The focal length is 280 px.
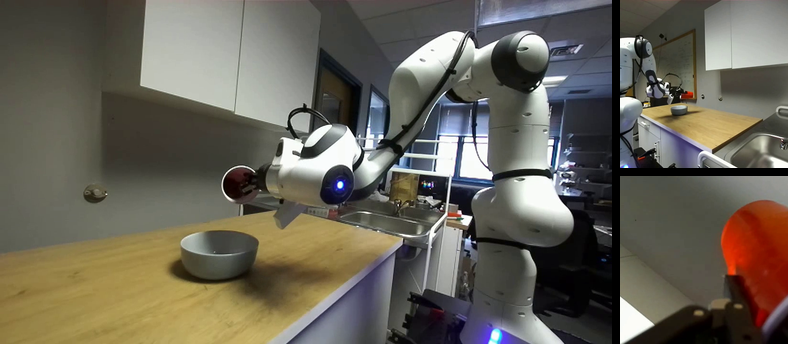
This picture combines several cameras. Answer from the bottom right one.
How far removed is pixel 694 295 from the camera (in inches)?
36.90

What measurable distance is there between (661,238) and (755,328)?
0.849 metres

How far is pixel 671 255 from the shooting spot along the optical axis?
934 millimetres

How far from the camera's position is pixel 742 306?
12.9cm

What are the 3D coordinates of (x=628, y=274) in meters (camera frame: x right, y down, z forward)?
(-0.223, 0.043, 0.825)

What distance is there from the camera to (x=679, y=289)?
94.3 centimetres

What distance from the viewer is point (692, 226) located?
89.5 centimetres

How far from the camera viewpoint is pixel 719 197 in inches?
33.52

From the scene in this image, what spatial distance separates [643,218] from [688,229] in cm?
16.1

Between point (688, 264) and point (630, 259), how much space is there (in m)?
0.197

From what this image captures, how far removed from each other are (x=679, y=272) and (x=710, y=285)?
11.0cm

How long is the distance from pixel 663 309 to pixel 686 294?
180mm

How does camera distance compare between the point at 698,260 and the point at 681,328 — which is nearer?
the point at 681,328

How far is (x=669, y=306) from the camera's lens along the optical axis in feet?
2.665

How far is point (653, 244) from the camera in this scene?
37.21 inches

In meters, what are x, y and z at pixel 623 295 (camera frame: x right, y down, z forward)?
(-0.203, 0.090, 0.698)

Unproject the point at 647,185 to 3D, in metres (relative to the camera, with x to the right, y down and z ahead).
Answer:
(-0.185, -0.242, 0.917)

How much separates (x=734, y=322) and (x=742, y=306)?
0.020m

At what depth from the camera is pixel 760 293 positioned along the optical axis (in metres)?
0.138
